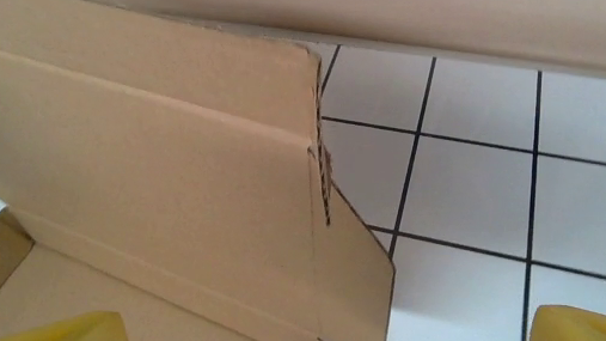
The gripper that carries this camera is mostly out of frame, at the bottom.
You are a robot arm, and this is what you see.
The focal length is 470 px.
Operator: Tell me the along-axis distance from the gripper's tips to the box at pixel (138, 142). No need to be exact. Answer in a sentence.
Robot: For the fingertips to be even with the box at pixel (138, 142), the arm must advance 13 cm.
